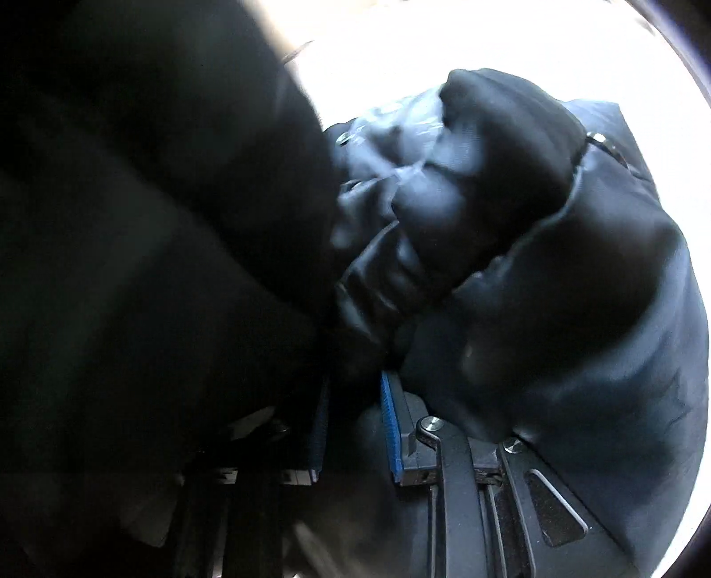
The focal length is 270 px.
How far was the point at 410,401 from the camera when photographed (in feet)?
0.30

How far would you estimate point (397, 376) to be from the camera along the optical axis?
0.10 meters

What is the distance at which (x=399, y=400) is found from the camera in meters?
0.09

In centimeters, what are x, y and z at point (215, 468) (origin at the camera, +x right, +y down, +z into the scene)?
(-3.8, 4.6, 6.0)

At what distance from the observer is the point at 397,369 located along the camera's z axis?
0.11 metres

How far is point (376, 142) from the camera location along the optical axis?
0.16m

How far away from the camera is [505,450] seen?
0.06 metres

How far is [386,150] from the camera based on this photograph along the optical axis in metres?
0.16

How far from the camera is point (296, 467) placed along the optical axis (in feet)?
0.21

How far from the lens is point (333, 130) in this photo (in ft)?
0.66
